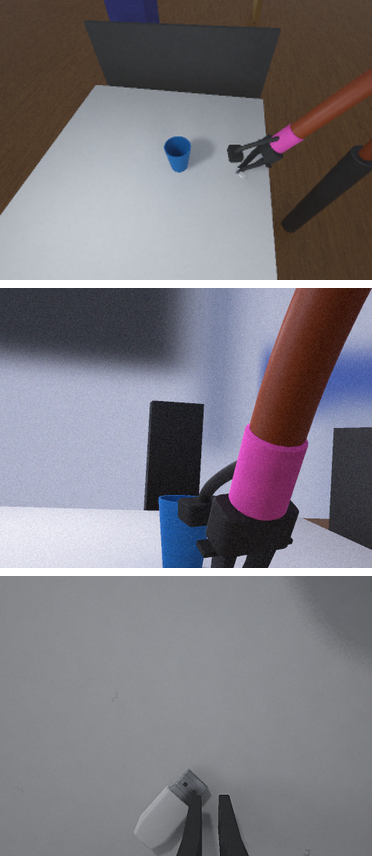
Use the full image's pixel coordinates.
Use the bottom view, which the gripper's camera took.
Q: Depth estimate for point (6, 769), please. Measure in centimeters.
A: About 10.6 cm.
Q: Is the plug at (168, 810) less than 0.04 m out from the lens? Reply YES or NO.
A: NO.
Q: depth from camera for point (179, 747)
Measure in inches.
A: About 4.2 in.
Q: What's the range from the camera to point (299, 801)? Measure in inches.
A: About 4.1 in.
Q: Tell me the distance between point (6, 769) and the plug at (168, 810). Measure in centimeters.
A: About 7.5 cm.
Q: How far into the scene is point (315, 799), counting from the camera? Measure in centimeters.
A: About 10.5 cm.
